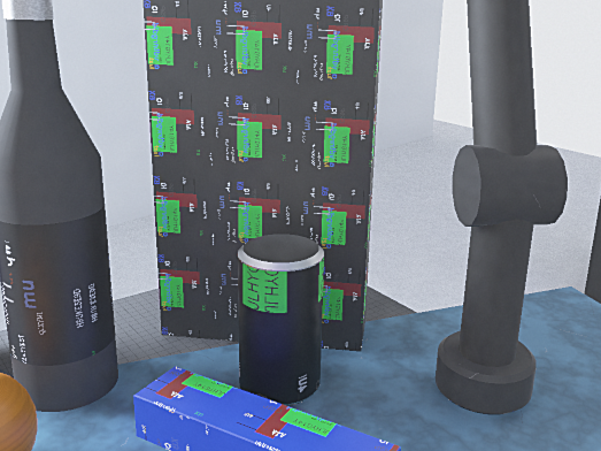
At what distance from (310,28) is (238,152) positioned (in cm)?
11.9

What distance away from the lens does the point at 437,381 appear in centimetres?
52.0

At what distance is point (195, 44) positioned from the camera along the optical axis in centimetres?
50.6

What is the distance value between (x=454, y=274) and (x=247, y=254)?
7.895ft

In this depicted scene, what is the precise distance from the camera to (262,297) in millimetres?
468

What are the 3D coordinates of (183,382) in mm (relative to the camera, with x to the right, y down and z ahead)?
(-84, 114, 473)

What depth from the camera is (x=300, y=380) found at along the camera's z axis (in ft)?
1.62

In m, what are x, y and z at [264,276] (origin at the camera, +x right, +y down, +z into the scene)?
(-0.025, 0.037, 0.462)

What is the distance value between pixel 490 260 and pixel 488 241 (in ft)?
0.05

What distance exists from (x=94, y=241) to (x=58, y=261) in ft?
0.10

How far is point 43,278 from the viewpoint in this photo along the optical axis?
18.17 inches

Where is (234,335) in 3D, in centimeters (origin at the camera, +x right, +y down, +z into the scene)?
(-5.9, 10.0, 59.3)

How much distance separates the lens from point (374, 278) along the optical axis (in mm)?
2711

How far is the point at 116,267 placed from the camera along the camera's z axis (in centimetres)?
280.0

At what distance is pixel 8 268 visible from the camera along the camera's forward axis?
1.523 feet

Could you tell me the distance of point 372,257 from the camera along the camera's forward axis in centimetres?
293.4

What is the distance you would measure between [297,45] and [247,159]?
103 millimetres
